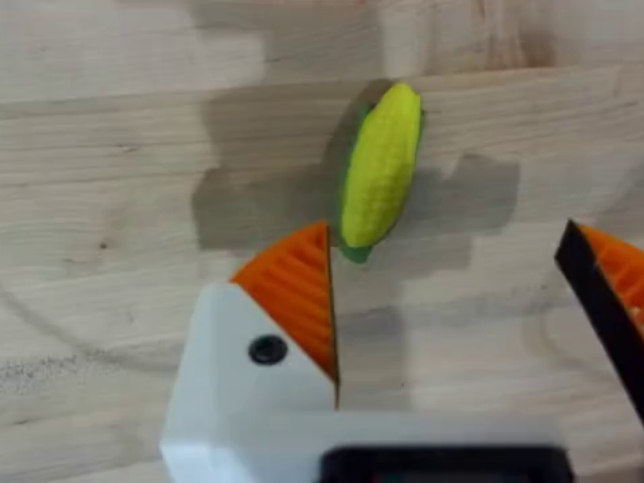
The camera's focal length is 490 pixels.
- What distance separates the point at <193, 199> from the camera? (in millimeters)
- 186 mm
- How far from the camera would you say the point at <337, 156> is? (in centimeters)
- 19.1 cm
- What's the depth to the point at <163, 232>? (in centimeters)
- 18.9 cm
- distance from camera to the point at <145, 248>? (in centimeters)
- 19.0 cm
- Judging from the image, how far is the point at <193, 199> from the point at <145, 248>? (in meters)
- 0.028 m
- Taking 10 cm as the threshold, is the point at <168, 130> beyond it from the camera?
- yes
